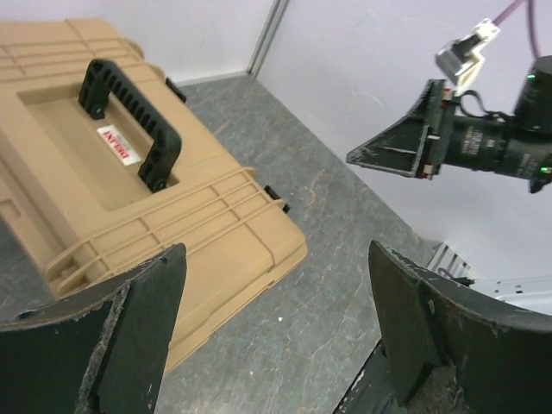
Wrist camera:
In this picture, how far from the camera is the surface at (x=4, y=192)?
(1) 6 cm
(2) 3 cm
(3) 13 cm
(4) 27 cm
(4) 27 cm
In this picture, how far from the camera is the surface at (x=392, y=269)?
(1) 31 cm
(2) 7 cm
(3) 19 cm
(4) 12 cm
(4) 12 cm
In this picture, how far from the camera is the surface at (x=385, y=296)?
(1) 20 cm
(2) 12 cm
(2) 12 cm
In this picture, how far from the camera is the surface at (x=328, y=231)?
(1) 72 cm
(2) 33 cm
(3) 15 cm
(1) 72 cm
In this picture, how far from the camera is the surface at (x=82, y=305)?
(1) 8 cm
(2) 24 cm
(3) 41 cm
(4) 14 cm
(1) 8 cm
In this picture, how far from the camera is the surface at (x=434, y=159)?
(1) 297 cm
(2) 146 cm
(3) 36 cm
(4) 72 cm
(3) 36 cm
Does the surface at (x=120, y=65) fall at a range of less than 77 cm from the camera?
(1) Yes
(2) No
(1) Yes
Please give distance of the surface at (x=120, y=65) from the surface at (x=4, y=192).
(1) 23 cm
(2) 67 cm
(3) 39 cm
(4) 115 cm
(1) 23 cm
